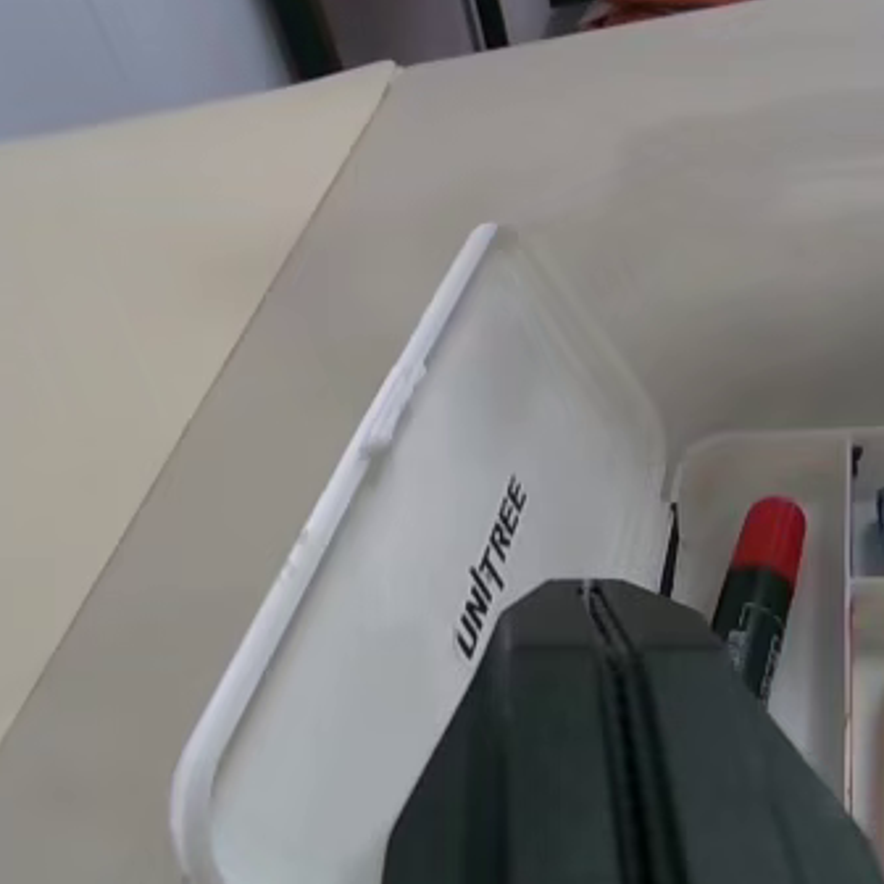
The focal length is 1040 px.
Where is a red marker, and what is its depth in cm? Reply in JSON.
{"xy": [761, 582], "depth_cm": 24.0}
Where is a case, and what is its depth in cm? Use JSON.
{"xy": [509, 406], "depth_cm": 22.6}
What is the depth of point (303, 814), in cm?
14.9
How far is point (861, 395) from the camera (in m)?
0.323
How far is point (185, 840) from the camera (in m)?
0.133
